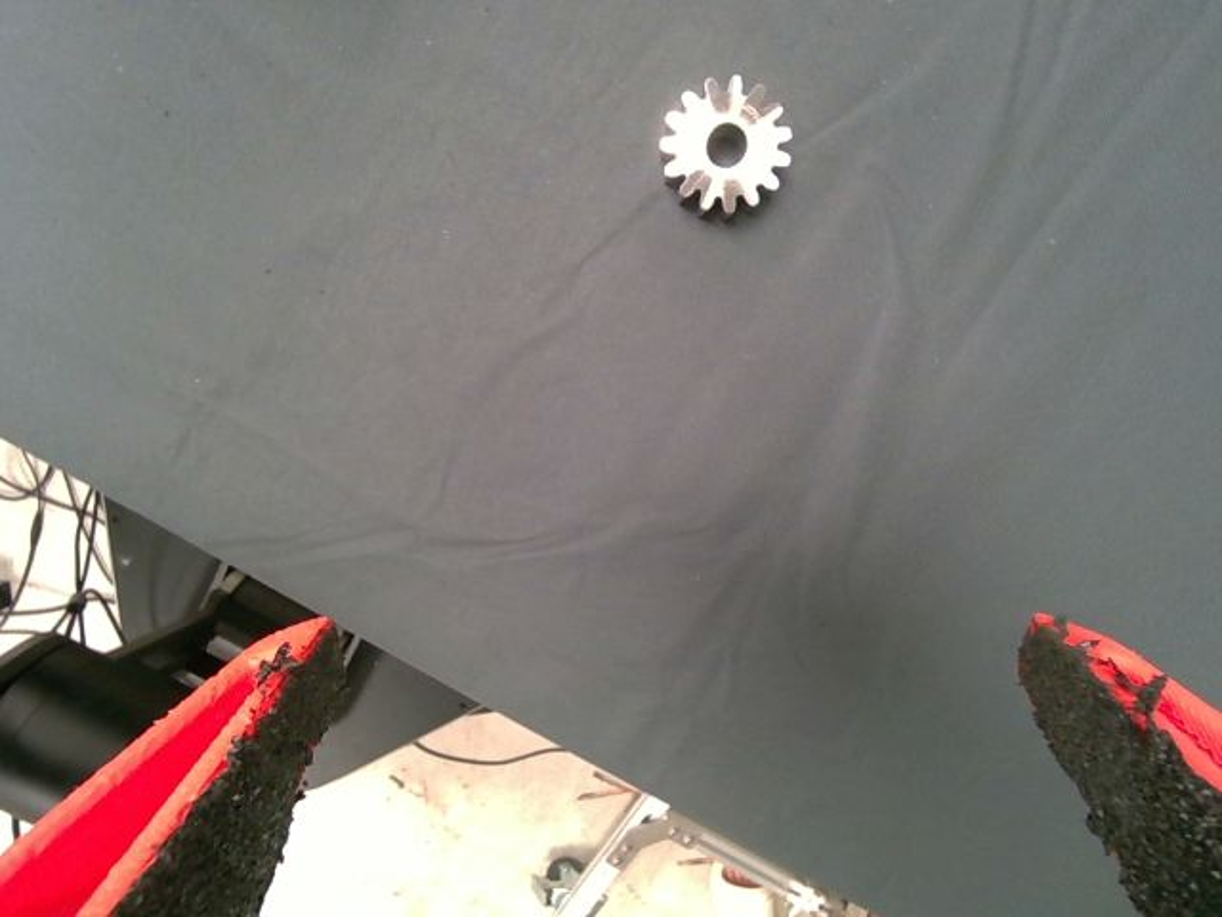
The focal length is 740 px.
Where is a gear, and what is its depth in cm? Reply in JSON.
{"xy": [722, 142], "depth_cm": 29.7}
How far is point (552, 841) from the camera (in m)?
1.348
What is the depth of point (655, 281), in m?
0.328
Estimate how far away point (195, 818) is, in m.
0.067
